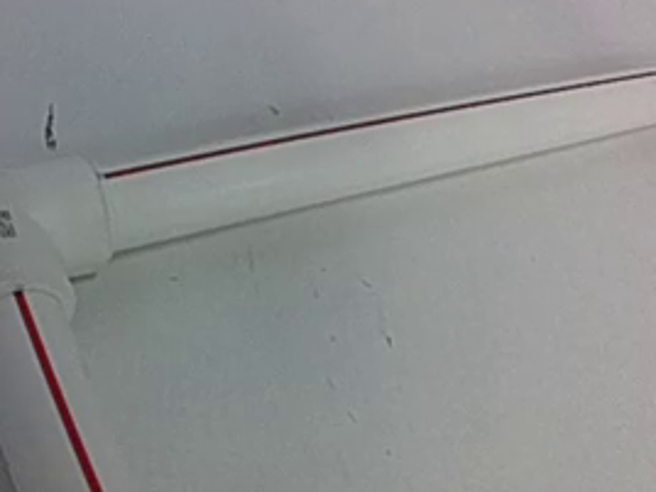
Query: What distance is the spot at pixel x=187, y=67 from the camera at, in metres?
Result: 0.32 metres
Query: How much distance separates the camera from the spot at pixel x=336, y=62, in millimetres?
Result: 345 millimetres
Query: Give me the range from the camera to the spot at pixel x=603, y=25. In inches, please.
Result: 17 inches
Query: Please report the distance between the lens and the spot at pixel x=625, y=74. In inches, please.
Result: 14 inches
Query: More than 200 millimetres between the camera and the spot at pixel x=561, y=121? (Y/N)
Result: Y
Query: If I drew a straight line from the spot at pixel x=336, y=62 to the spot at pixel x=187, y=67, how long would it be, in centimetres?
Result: 6 centimetres
